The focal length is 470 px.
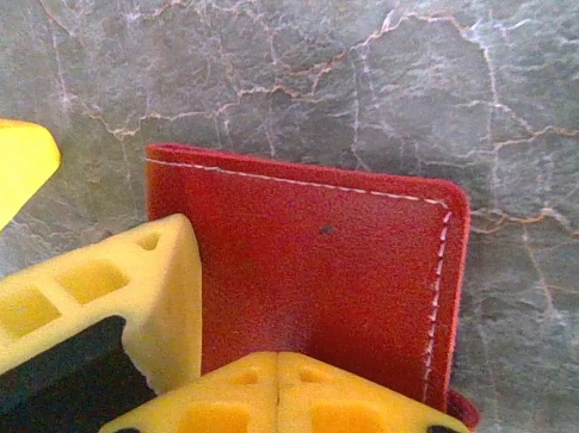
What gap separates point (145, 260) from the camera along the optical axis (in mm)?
87

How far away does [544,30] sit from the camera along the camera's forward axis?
2.89 inches

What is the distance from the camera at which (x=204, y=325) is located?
11.6 centimetres

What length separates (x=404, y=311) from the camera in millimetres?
90

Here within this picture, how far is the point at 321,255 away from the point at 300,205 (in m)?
0.01

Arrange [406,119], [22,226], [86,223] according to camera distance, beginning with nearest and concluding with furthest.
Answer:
[406,119] → [86,223] → [22,226]

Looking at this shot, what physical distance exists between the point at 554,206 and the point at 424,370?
0.04 metres

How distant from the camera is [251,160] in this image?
9.9 cm

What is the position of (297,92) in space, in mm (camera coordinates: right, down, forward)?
(2, -27, 99)

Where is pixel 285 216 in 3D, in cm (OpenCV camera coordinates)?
(-0.1, 0.0, 9.8)

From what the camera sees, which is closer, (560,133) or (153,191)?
(560,133)

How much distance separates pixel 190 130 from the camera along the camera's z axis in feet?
0.39

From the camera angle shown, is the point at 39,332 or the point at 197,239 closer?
the point at 39,332

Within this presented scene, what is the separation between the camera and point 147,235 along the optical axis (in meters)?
0.10

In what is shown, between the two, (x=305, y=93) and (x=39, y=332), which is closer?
(x=39, y=332)

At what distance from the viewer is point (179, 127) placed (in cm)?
11.9

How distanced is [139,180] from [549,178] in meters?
0.10

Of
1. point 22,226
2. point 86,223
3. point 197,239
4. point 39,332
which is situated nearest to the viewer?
point 39,332

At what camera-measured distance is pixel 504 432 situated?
93mm

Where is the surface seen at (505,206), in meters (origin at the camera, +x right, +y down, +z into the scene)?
(0.038, -0.002, 0.083)

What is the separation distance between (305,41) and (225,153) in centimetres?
3.0

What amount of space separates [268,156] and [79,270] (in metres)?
0.05

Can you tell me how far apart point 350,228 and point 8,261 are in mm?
156
